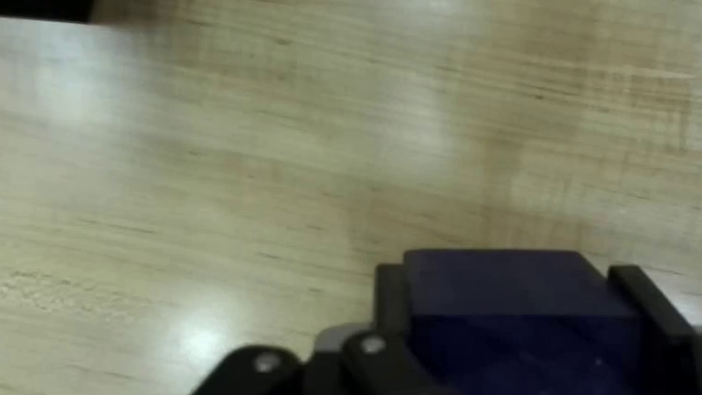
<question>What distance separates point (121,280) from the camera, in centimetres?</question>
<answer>around 26.5 centimetres</answer>
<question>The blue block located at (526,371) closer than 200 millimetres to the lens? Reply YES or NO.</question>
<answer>YES</answer>
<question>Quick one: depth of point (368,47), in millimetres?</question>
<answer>around 230 millimetres</answer>
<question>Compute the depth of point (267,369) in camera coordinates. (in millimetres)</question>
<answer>around 112 millimetres</answer>
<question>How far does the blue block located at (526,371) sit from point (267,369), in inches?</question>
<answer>around 2.2 inches</answer>
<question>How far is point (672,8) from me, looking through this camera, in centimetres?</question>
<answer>around 21.0 centimetres</answer>
